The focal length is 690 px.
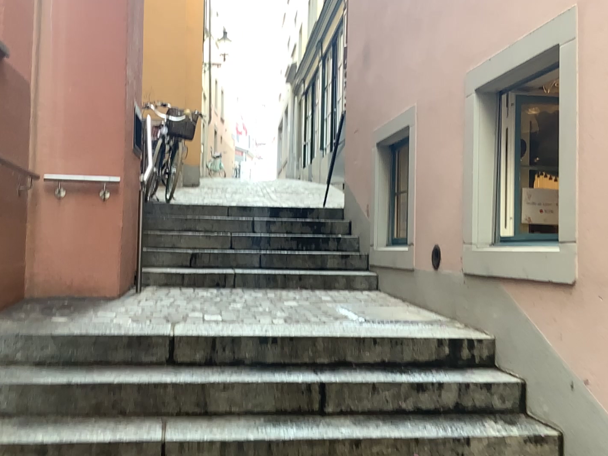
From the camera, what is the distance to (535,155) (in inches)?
164

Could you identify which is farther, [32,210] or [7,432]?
[32,210]

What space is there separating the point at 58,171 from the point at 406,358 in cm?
267

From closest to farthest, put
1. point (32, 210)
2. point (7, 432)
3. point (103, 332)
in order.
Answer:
point (7, 432) → point (103, 332) → point (32, 210)

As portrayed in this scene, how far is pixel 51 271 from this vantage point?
15.4ft

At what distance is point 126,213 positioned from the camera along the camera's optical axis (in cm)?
487

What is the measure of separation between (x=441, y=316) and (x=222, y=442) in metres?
1.92

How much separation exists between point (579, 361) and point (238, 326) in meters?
1.77

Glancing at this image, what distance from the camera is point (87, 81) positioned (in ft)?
15.6

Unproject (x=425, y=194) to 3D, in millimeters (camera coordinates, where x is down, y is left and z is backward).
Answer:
(-241, -859, -4933)

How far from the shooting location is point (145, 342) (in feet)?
11.5

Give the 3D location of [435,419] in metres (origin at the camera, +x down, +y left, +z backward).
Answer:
(0.89, -0.61, -3.27)

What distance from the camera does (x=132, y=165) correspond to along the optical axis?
4907 mm

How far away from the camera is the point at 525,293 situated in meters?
3.47

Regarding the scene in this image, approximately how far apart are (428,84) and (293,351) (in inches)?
89.0

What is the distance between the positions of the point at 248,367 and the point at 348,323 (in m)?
0.75

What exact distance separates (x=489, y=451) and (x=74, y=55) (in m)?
3.64

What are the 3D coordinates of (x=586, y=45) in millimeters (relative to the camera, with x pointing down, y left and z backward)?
(-775, -1199, -2984)

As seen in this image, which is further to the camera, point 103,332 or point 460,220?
point 460,220

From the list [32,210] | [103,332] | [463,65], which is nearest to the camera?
[103,332]

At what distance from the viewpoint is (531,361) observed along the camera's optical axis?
3388 mm

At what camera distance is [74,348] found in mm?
3437
